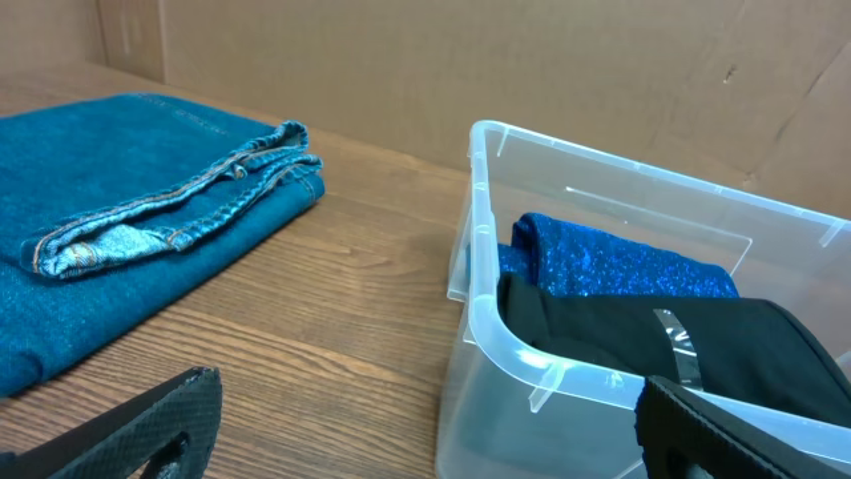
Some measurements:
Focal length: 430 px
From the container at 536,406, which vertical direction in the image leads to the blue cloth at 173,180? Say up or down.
up
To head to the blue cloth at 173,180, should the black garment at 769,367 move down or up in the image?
up
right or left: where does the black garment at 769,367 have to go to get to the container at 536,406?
left
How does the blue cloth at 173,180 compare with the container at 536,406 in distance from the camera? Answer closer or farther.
farther
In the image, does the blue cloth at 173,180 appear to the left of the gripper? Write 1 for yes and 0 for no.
1
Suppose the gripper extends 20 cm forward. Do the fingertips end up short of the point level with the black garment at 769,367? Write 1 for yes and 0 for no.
0
